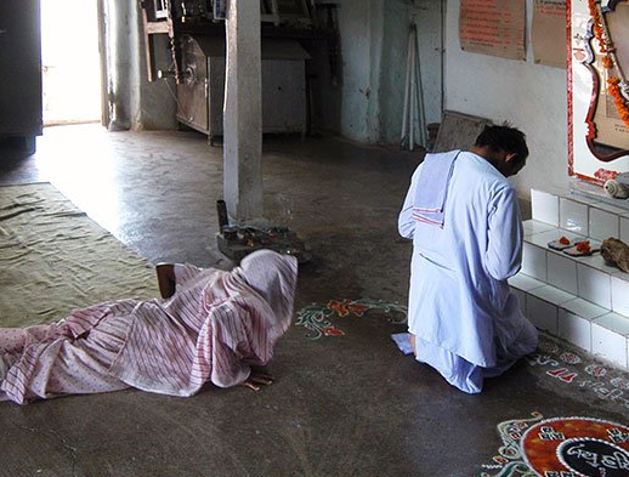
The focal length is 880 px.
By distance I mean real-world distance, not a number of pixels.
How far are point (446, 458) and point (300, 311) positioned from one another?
1955 mm

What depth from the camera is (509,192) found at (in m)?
4.31

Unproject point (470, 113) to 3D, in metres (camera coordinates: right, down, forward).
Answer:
(1.68, -1.34, 9.46)

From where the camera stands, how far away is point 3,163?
1019cm

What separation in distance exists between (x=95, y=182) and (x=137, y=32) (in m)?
3.85

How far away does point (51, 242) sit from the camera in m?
7.15

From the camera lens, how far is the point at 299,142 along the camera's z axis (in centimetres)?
1200

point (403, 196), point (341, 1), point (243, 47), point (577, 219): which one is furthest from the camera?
point (341, 1)

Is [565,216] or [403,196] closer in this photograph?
[565,216]

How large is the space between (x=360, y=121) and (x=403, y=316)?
21.8ft

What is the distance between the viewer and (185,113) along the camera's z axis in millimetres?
12425

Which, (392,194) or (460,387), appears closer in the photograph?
(460,387)

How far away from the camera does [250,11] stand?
22.5ft

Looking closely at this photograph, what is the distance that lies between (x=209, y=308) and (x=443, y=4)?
693 centimetres

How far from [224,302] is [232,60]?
2.96 m

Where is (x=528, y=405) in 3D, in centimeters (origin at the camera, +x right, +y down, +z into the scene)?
(108, 84, 446)

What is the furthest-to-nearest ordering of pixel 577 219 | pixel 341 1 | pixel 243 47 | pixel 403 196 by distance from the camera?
pixel 341 1 → pixel 403 196 → pixel 243 47 → pixel 577 219

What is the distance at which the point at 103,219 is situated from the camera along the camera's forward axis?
7.92 meters

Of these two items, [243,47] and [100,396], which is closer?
[100,396]

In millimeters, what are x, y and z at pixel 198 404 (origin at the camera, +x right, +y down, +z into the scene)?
(-582, 835, 4451)

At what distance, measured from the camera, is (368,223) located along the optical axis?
7.79 metres

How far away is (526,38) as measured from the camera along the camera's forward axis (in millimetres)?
8535

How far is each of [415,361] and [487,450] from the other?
40.0 inches
